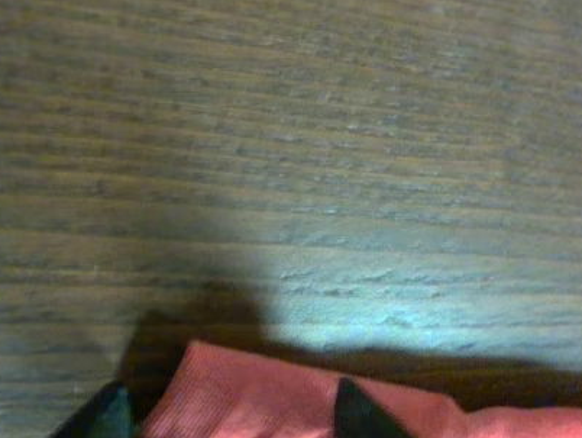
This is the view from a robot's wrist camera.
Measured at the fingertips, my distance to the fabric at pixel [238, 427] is 0.6 centimeters.
